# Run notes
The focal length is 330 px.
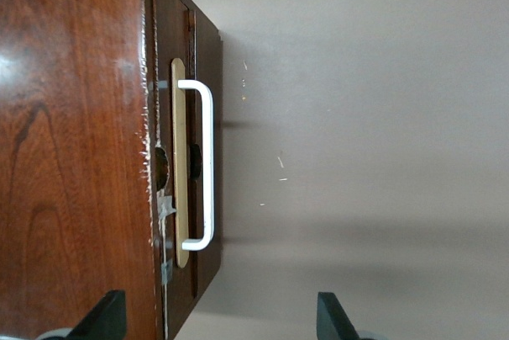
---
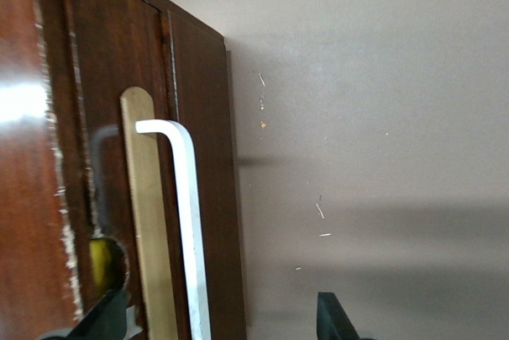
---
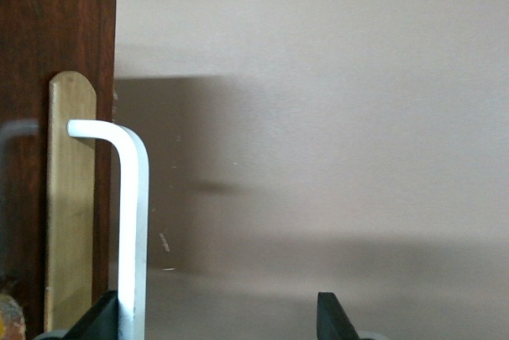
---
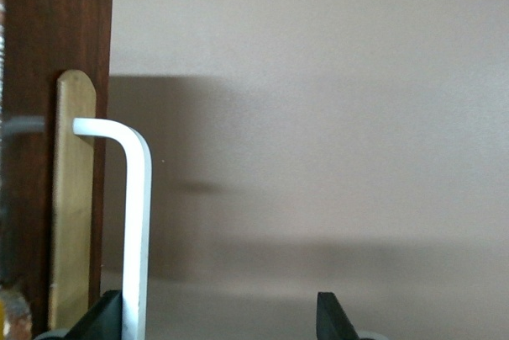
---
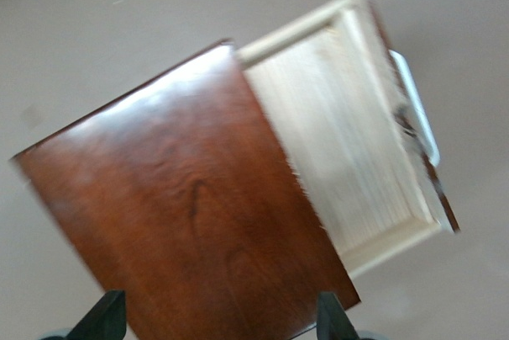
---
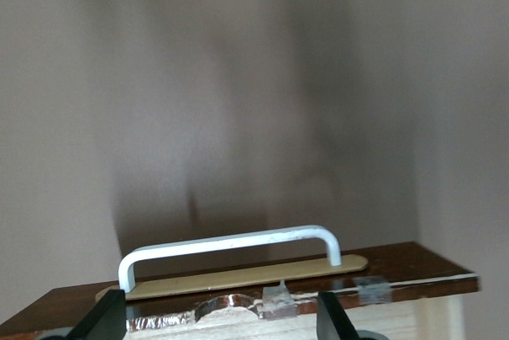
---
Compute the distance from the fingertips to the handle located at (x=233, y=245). The gap is 3.2 inches.
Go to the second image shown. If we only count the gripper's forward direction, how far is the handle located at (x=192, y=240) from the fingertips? 1.2 inches from the fingertips.
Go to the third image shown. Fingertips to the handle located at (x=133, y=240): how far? I estimate 2.3 inches.
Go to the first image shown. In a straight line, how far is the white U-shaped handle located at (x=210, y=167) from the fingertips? That's about 6.4 inches.
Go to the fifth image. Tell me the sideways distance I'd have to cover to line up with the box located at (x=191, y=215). About 1.8 inches to the left, I think.
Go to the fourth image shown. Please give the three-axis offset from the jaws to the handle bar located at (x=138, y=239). The move is 1.4 inches to the left, 1.5 inches up and 0.9 inches back.
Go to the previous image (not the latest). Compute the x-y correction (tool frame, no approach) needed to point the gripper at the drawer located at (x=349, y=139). About 6.2 inches to the right and 3.5 inches up.
